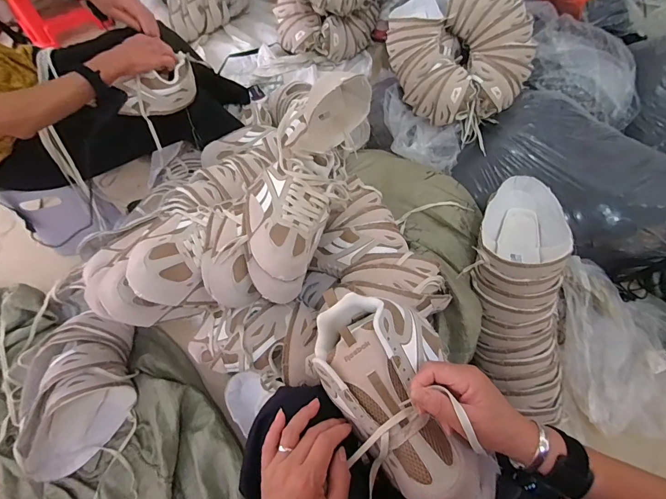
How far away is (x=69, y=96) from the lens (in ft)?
2.210

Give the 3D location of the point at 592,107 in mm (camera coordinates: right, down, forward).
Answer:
(749, -410, 1010)

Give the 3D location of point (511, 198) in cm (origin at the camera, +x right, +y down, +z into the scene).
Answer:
(38.8, -11.1, 76.5)

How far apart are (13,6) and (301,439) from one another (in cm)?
177.3

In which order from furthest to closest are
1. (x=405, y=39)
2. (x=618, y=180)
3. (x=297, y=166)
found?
(x=405, y=39) → (x=618, y=180) → (x=297, y=166)

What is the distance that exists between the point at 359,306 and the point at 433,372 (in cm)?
12.7

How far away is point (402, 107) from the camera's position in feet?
3.461

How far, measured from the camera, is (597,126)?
3.085 ft

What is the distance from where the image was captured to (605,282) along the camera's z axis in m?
0.819

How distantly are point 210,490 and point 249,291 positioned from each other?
1.395ft

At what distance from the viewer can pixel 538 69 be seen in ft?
3.416

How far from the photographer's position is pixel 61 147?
31.55 inches

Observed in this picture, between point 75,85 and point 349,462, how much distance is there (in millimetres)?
764

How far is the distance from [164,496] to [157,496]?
0.012 metres

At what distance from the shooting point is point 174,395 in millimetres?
752

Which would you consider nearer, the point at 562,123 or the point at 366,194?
the point at 366,194

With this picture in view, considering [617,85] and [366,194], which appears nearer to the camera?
[366,194]

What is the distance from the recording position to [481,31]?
96.4 cm

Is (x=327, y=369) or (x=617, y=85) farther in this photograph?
(x=617, y=85)

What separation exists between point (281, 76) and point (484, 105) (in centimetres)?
69.2

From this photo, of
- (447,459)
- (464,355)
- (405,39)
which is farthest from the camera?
(405,39)

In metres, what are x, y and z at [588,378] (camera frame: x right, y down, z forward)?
(0.549, 0.277, 0.743)

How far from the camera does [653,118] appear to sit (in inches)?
38.91
